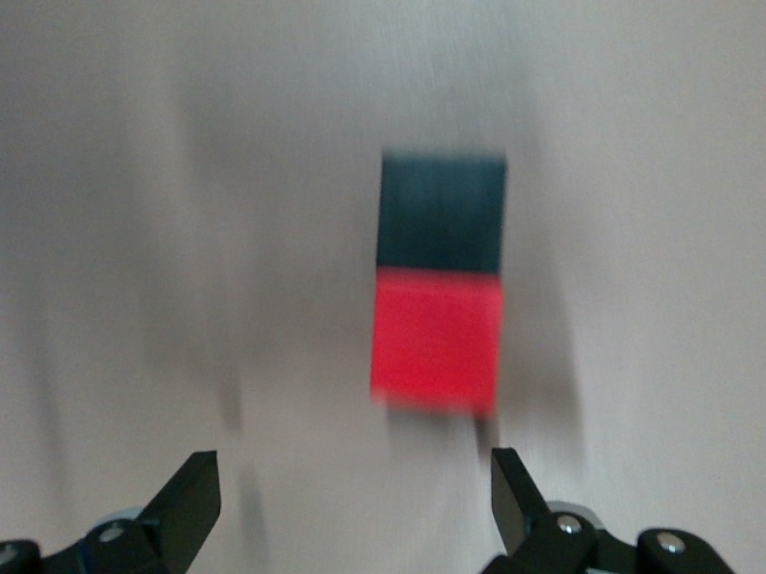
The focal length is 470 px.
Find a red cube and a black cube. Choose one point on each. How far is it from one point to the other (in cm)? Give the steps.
Red cube: pixel (435, 341), depth ≈ 12.7 cm
Black cube: pixel (442, 214), depth ≈ 12.7 cm
Offset across the image ≈ 3.5 cm
Depth offset = 12.7 − 12.7 = 0.0 cm
Distance = √(offset across the image² + depth offset²) = √(3.5² + 0.0²) = 3.5 cm
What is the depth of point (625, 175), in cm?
15.5
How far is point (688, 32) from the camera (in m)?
0.152
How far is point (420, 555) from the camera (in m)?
0.167
